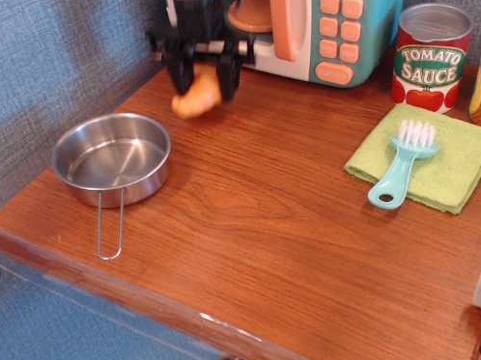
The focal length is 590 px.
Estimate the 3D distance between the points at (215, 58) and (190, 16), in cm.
4.6
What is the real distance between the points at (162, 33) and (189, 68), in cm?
5.1
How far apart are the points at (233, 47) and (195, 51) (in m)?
0.037
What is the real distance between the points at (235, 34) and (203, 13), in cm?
3.6
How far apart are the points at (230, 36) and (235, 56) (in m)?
0.019
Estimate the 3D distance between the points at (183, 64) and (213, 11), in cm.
6.2
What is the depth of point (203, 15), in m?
0.497
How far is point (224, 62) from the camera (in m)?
0.524
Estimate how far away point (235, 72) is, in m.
0.535
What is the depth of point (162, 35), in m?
0.523
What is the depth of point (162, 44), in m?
0.544
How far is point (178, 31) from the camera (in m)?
0.525
